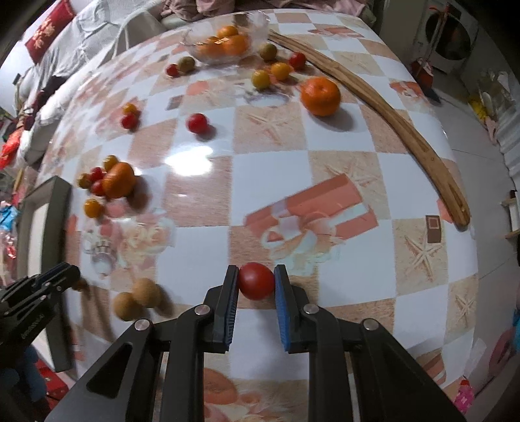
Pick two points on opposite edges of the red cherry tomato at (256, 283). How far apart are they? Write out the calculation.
Real span: about 2.2 cm
Opposite edges: (256, 262), (256, 300)
Span in pixels = 300 - 262 = 38 px
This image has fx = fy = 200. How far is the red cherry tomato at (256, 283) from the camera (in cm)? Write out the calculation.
Depth = focal length * real span / span in pixels = 200 * 2.2 / 38 = 11.6 cm
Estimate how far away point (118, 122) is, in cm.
21.4
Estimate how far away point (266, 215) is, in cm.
15.2
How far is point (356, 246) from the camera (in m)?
0.137
